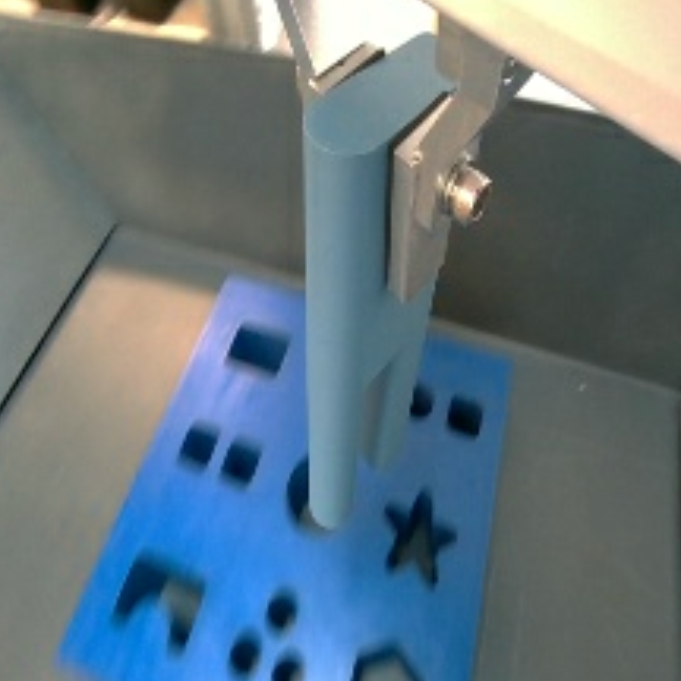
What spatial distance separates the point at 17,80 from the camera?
0.434m

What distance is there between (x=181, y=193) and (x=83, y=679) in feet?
0.987

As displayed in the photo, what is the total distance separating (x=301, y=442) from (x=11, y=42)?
347mm

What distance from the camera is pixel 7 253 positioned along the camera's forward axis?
43.4 cm

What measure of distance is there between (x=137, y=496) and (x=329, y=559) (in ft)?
0.432

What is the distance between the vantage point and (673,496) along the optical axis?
34.6cm

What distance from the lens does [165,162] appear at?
44.1 cm

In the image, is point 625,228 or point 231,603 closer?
point 231,603

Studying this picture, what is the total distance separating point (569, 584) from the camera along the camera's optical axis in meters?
0.326

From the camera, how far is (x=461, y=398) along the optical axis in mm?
340

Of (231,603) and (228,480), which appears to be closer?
(231,603)

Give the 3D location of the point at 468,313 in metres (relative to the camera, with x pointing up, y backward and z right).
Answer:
(0.017, -0.414, 0.108)

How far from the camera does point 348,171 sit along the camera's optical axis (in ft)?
0.358

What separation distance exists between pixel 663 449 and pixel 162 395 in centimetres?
39.9

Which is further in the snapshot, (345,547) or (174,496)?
(174,496)

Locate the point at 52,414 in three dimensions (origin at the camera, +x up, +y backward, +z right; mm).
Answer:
(-47, -417, -242)

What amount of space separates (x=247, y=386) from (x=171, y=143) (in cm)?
18.4

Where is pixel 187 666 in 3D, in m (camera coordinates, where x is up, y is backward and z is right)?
(-0.138, -0.277, -0.086)

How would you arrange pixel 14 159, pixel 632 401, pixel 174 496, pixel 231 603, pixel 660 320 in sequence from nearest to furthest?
1. pixel 231 603
2. pixel 174 496
3. pixel 660 320
4. pixel 632 401
5. pixel 14 159

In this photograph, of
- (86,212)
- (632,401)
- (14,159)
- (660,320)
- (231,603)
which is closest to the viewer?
(231,603)

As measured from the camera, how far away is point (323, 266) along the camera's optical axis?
0.128 metres

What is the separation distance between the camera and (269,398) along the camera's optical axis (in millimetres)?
350

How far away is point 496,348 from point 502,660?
0.598 ft
